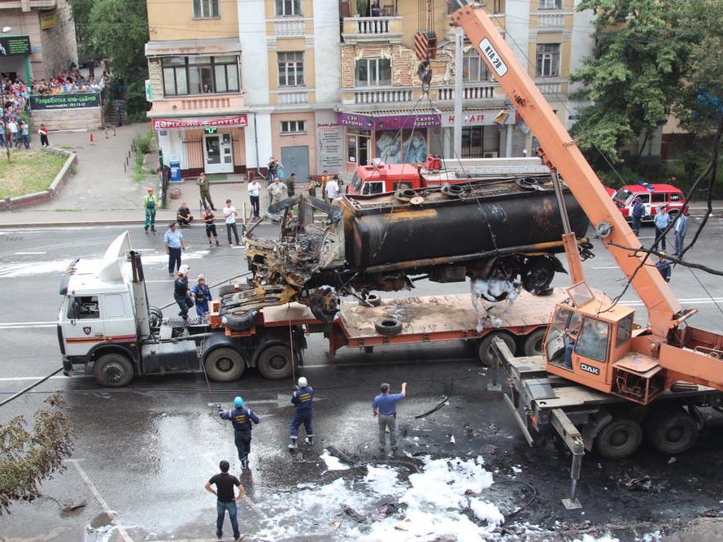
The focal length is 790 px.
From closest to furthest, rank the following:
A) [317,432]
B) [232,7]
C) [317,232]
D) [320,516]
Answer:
[320,516]
[317,432]
[317,232]
[232,7]

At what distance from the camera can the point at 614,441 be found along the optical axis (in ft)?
39.9

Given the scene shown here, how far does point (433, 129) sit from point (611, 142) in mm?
7850

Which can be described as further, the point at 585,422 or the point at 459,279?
the point at 459,279

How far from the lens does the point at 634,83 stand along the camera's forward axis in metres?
28.6

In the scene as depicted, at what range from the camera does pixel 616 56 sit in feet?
96.3

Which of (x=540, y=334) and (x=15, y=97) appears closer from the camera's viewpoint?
(x=540, y=334)

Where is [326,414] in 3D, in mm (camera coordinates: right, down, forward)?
(-616, 2535, 13954)

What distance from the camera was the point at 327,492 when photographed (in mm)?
11580

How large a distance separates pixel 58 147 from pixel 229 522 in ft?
95.0

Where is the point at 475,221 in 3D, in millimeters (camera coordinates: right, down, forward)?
(2137, -932, 14914)

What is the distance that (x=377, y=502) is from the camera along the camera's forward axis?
446 inches

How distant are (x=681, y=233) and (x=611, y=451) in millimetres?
10843

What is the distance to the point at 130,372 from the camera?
15.0 meters

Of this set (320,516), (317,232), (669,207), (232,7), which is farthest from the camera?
(232,7)

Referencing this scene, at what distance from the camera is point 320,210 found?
51.3 ft

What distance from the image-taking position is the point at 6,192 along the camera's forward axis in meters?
29.6

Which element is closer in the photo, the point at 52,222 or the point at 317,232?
the point at 317,232

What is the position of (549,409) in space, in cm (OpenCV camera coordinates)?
(275, 203, 1164)

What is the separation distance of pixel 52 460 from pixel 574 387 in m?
7.96

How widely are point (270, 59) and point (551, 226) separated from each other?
66.8 ft

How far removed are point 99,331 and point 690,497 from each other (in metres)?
10.3

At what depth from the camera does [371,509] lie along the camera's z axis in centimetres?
1115
